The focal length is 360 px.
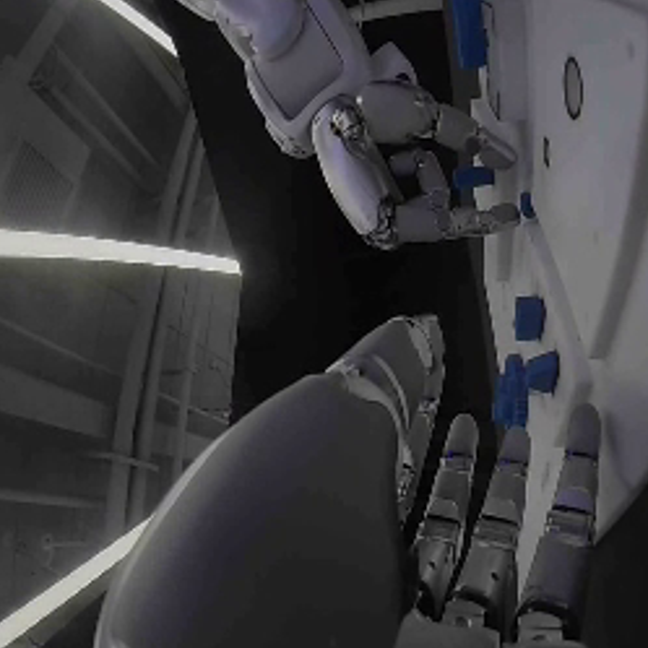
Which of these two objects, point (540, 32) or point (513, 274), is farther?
point (513, 274)

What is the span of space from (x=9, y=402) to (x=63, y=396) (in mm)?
436

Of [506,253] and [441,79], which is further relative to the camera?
[441,79]

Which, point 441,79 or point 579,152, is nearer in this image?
point 579,152

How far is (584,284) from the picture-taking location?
0.131m

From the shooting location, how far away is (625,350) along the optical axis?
0.108 metres

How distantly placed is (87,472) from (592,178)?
3200 millimetres

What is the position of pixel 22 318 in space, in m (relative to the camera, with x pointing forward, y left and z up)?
(1.874, 2.041, 0.096)

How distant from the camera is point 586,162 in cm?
11.6

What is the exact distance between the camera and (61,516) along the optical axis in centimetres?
214.0

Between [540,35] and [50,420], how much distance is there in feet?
9.171

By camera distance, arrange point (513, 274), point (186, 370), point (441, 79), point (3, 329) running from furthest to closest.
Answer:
point (186, 370)
point (3, 329)
point (441, 79)
point (513, 274)

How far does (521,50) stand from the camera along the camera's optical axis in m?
0.186

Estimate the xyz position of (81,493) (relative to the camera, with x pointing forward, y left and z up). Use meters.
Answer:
(2.306, 1.976, -1.049)

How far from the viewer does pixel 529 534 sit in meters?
0.230

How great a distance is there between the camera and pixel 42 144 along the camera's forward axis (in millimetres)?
1879

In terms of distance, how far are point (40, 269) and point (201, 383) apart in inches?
68.92

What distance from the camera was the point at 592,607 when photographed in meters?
0.125

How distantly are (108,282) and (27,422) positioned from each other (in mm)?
1104

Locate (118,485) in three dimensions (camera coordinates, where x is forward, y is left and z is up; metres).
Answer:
(2.393, 1.651, -0.996)

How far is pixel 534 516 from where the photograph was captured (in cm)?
22.4

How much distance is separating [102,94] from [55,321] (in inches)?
59.06

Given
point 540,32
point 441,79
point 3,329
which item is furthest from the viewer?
point 3,329
